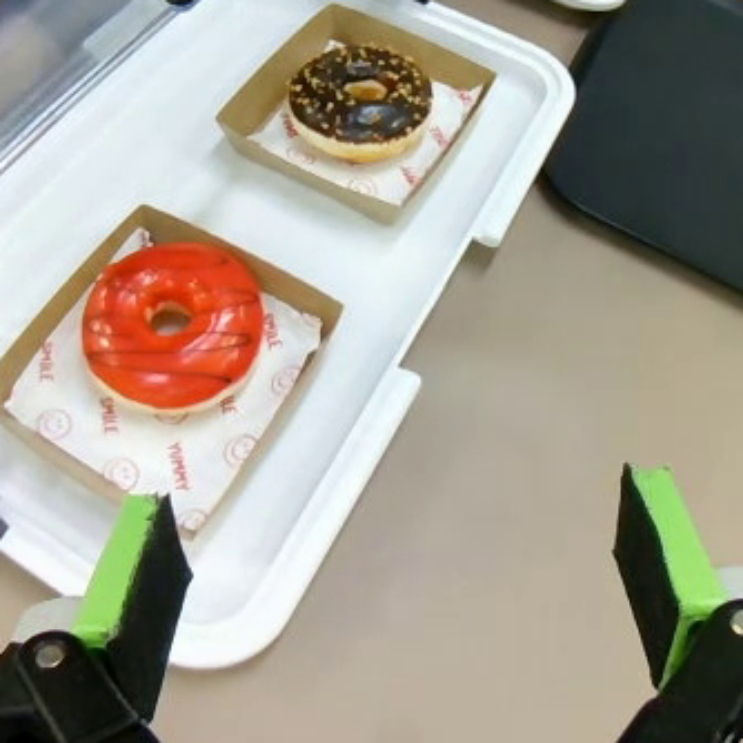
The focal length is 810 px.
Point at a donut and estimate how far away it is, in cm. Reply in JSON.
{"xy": [172, 319], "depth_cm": 39.9}
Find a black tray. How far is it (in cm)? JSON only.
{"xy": [717, 141], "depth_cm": 56.4}
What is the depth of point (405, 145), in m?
0.489
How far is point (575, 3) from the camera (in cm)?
60.0
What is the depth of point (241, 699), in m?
0.328
